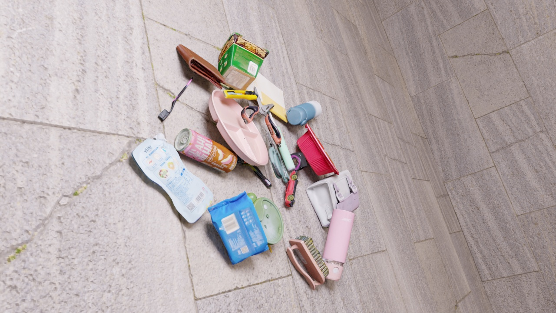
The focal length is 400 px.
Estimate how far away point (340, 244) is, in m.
1.112
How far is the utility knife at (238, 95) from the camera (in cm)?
108.0
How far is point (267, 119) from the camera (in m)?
1.127
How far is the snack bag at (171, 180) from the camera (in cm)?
82.4
